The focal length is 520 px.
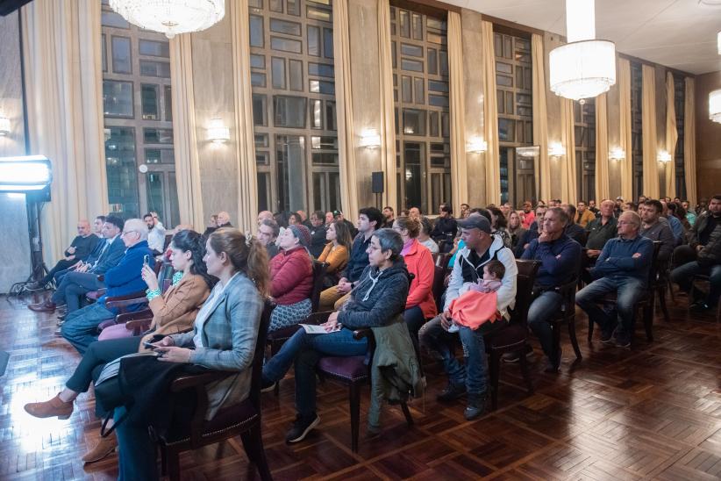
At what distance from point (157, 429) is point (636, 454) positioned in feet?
7.61

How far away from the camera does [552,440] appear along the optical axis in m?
2.83

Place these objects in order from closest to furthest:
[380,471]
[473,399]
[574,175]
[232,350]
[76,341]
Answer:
[232,350], [380,471], [473,399], [76,341], [574,175]

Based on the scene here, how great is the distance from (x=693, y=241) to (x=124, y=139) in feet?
28.4

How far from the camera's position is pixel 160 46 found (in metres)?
8.99

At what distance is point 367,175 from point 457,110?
299 centimetres

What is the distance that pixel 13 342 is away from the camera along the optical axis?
5207mm

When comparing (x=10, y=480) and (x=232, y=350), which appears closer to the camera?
(x=232, y=350)

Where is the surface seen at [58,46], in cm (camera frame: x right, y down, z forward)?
(-480, -309, 822)

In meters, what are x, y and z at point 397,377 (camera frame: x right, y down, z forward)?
(0.21, 0.75, 2.85)

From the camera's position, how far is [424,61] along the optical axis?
474 inches

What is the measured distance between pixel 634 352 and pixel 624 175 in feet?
44.3

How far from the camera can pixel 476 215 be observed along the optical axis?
3455 millimetres

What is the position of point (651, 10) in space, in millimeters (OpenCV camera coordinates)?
(7055, -5586, 12555)

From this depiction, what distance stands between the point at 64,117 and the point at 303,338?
7.31m

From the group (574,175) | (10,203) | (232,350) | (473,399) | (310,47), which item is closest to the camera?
(232,350)

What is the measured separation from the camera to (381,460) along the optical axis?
8.79 ft

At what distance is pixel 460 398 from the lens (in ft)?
11.4

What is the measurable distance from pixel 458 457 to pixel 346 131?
8658 millimetres

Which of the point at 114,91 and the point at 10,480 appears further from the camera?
the point at 114,91

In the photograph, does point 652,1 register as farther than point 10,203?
Yes

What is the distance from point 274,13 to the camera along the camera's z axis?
395 inches

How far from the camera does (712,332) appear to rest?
4.91 metres
